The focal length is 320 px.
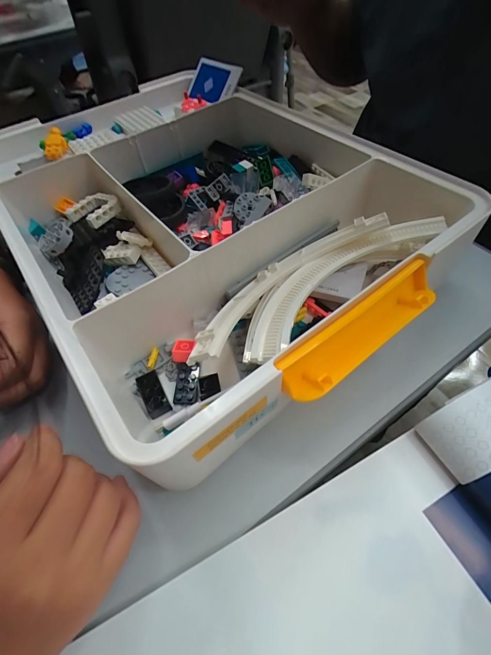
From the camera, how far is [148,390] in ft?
0.74

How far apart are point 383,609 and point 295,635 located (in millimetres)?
46

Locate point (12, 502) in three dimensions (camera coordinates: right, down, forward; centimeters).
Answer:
(-9.5, 7.2, 13.0)

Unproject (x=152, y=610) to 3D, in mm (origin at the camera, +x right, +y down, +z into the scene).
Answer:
(-49, 150, 168)

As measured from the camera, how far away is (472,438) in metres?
0.18

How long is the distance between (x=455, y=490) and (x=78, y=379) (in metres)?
0.22

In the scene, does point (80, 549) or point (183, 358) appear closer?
point (80, 549)

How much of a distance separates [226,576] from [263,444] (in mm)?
75

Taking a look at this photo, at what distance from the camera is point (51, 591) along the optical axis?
0.13m

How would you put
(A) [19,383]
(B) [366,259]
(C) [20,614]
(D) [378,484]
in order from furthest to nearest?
1. (B) [366,259]
2. (A) [19,383]
3. (D) [378,484]
4. (C) [20,614]

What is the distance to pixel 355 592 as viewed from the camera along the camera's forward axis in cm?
16.7

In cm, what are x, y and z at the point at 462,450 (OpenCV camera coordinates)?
(12.6, 7.2, 18.4)

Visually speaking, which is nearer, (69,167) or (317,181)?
(317,181)

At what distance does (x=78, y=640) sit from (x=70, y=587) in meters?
0.06

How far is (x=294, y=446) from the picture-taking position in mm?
220

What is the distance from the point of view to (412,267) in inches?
8.14

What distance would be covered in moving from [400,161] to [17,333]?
0.33 m

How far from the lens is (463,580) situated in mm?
167

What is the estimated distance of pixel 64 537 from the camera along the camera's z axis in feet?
0.46

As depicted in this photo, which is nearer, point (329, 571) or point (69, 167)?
point (329, 571)

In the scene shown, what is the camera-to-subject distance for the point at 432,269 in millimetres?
216

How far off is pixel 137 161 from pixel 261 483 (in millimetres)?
351

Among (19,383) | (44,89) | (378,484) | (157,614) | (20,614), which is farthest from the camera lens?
(44,89)
